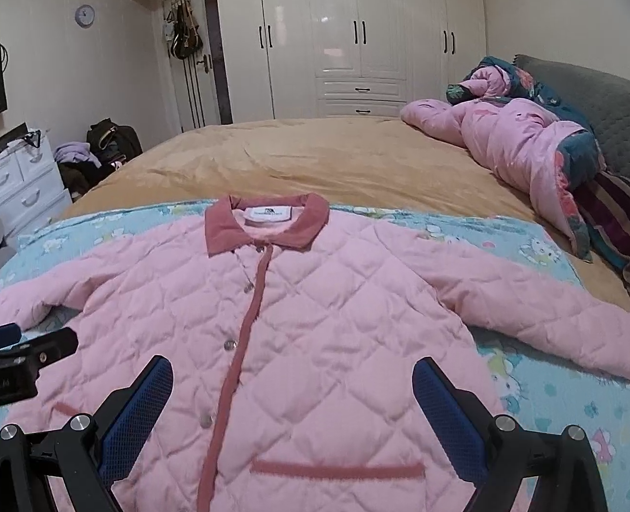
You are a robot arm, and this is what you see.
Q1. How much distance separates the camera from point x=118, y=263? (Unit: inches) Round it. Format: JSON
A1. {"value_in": 17}

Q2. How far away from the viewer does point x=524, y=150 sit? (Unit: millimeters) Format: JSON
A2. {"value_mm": 629}

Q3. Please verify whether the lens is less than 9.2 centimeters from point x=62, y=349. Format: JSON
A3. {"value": false}

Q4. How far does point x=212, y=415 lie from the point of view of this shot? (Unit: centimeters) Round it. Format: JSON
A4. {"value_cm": 23}

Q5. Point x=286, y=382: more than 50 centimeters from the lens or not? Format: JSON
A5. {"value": false}

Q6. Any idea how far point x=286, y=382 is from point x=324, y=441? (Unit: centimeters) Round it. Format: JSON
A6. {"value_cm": 7}

